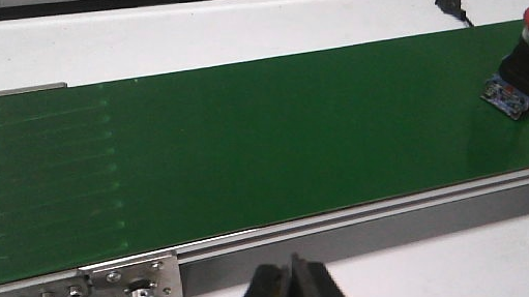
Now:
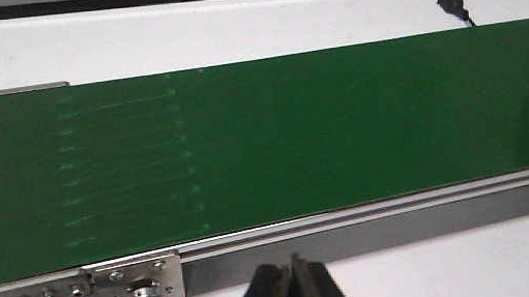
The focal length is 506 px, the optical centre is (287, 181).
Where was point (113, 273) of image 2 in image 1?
[111, 274]
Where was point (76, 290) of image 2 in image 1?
[73, 291]
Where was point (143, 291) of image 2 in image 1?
[141, 292]
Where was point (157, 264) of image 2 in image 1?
[155, 265]
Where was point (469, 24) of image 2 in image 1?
[467, 24]
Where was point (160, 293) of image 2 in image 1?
[158, 294]
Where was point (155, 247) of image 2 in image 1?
[152, 249]
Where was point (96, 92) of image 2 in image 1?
[94, 93]
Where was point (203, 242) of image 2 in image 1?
[199, 243]
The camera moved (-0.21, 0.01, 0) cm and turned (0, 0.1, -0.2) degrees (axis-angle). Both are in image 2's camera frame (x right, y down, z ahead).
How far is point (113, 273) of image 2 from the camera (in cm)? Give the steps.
Same point in image 1: (111, 274)
Lens distortion: small
With the camera's turn undone = (111, 274) rotated by (0, -0.1, 0.2) degrees = (110, 273)
Parallax in x = 110 − 113 = -3 px, too small to triangulate
Depth ≈ 29.2 cm
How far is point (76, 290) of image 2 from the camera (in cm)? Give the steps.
Same point in image 1: (73, 291)
Lens distortion: small
With the camera's turn undone = (73, 291) rotated by (0, -0.1, 0.2) degrees = (72, 290)
Parallax in x = 72 − 76 = -4 px, too small to triangulate
Depth ≈ 28.7 cm
